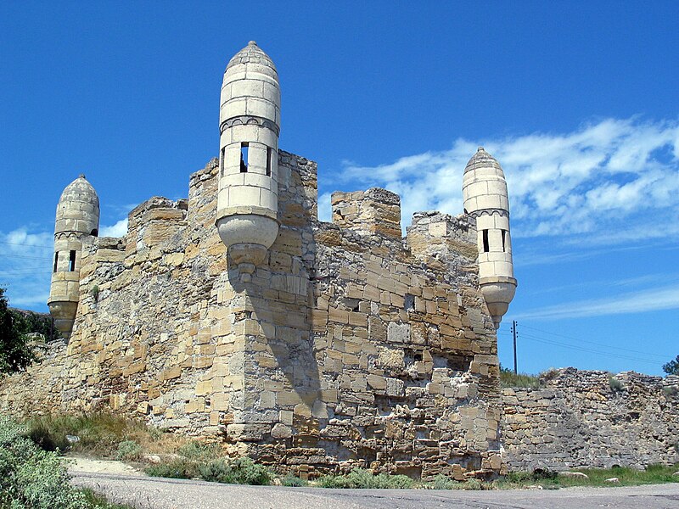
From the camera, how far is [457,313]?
16.8 m

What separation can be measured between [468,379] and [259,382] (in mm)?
5599

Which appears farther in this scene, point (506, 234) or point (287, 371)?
point (506, 234)

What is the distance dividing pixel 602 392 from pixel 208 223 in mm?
16392

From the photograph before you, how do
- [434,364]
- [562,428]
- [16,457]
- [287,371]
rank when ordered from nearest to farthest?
[16,457]
[287,371]
[434,364]
[562,428]

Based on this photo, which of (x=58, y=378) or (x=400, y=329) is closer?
(x=400, y=329)

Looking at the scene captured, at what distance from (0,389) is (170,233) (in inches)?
305

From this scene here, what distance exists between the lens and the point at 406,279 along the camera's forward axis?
15891 millimetres

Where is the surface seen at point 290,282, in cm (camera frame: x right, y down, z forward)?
(-85, 48, 1366)

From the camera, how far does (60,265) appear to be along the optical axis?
18484 mm

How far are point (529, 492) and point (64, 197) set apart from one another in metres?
12.9

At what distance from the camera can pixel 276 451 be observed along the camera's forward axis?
12.6m

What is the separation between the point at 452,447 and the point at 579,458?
9.66 m

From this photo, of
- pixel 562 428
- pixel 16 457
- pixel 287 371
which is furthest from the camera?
pixel 562 428

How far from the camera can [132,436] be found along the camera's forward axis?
43.8 feet

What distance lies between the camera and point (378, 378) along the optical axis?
48.3ft

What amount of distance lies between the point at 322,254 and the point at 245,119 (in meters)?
2.82

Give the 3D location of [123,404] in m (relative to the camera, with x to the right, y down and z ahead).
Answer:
(-4.35, 3.02, 15.77)

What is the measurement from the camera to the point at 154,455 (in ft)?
40.1

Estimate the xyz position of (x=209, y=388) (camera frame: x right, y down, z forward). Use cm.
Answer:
(-218, 226, 1312)

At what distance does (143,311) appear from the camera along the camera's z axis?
1576 centimetres

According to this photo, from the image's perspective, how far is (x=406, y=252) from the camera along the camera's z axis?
16.1 meters

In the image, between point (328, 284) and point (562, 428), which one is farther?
point (562, 428)
